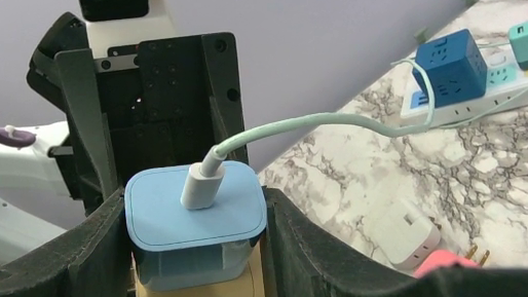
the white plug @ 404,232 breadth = 5.8 cm
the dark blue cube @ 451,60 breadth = 6.5 cm
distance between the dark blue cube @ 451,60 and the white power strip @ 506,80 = 7.0 cm
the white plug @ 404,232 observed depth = 40.9 cm
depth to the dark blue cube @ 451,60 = 44.2 cm
